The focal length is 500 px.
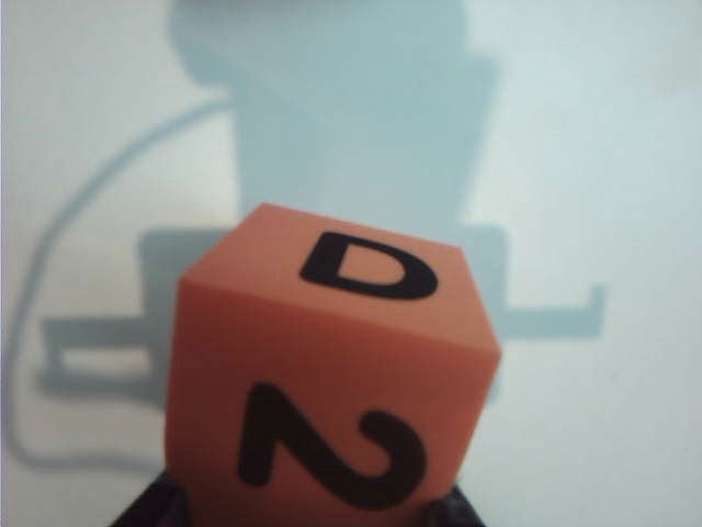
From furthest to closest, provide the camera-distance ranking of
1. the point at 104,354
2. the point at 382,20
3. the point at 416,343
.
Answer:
the point at 104,354 → the point at 382,20 → the point at 416,343

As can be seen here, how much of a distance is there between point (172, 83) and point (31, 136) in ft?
0.153

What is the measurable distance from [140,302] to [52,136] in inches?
2.26

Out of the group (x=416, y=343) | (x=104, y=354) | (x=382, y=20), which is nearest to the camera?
(x=416, y=343)

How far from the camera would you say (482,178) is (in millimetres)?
161

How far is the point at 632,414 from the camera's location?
0.184m

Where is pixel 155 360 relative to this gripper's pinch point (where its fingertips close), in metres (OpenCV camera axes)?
(-0.060, -0.003, 0.076)

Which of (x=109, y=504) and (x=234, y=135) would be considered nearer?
(x=234, y=135)

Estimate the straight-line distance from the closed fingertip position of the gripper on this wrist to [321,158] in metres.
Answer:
0.093

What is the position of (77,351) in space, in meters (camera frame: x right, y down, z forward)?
(-0.095, 0.030, 0.170)

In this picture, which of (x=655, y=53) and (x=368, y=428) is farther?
(x=655, y=53)

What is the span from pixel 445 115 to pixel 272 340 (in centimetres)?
10.6

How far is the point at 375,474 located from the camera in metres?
0.083

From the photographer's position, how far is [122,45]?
14.7 cm

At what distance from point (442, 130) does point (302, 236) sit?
7.3 centimetres

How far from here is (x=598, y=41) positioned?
0.152 m

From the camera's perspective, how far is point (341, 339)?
76mm

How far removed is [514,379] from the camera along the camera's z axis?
0.587 ft

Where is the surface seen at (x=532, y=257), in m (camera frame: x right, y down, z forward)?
(0.059, -0.001, 0.168)

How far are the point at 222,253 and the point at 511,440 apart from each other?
142 millimetres

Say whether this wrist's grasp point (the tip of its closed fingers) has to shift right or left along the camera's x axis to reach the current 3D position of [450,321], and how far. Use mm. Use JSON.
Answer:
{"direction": "right", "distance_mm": 24}

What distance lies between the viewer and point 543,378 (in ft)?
0.588

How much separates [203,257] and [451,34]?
0.354ft

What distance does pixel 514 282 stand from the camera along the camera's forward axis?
0.170m

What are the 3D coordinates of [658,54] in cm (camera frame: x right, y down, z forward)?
(9.3, -6.4, 15.4)

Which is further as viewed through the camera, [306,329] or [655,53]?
[655,53]

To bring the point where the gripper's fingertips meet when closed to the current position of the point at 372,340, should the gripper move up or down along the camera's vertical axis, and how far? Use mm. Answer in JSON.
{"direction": "up", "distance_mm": 25}
